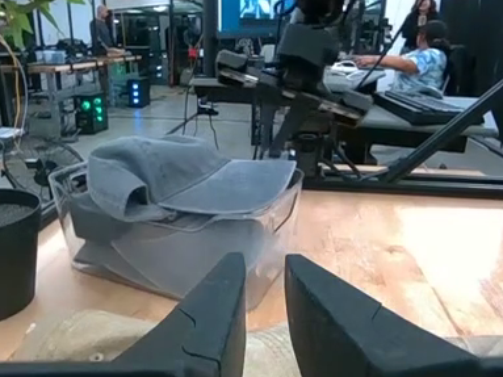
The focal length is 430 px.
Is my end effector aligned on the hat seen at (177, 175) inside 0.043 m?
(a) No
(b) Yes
a
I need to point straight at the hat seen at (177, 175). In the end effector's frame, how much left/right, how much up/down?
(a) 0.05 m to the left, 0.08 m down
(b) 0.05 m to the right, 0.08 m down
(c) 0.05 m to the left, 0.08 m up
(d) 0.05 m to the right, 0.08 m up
a
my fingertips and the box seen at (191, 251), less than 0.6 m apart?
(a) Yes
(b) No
a
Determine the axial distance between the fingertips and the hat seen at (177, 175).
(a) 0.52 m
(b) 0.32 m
b
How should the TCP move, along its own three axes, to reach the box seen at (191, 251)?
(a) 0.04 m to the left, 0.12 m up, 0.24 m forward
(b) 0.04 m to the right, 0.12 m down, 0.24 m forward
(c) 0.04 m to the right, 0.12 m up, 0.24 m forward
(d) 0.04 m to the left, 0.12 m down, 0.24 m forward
d
